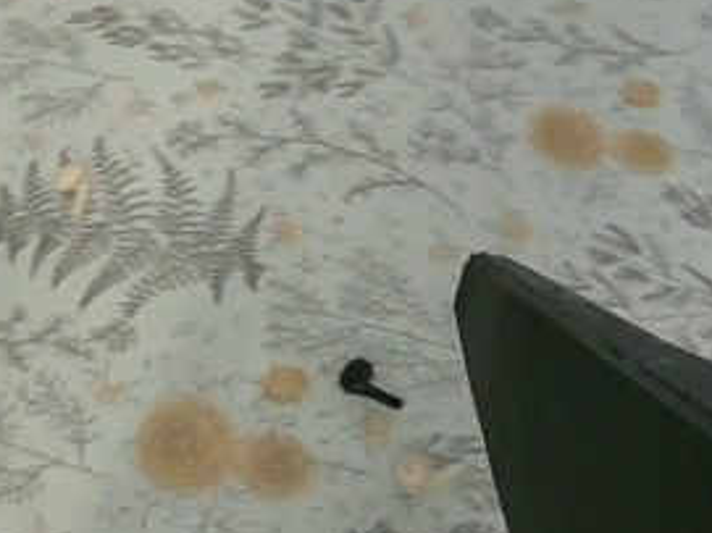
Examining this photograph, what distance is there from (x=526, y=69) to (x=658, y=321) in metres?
0.156

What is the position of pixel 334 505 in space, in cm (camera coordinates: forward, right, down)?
(52.5, -1.2, 10.5)

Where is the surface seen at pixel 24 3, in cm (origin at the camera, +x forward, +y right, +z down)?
(62.4, -18.9, -15.0)

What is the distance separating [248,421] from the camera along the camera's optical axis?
53.5cm

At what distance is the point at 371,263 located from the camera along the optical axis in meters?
0.581

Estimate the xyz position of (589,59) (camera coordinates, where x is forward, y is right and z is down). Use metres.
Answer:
(0.662, 0.128, -0.118)

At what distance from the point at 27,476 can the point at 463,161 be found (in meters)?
0.276

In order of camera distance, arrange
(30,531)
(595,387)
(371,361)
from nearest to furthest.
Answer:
1. (595,387)
2. (30,531)
3. (371,361)

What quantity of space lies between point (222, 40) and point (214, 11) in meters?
0.021

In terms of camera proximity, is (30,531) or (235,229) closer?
(30,531)

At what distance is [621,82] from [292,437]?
27.9cm

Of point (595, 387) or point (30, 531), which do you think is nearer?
point (595, 387)

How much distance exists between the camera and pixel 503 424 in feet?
0.461

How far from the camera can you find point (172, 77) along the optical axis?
0.615 metres

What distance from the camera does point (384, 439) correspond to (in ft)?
1.777

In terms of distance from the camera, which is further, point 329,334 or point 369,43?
point 369,43

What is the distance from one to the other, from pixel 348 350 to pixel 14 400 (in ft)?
0.524

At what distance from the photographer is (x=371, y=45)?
645mm

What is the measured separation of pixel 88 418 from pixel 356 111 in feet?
0.728

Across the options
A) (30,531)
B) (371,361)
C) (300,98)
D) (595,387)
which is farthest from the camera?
(300,98)

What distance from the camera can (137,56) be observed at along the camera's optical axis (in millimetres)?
618

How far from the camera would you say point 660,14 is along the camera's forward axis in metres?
0.684

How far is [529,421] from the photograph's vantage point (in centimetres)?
13.0
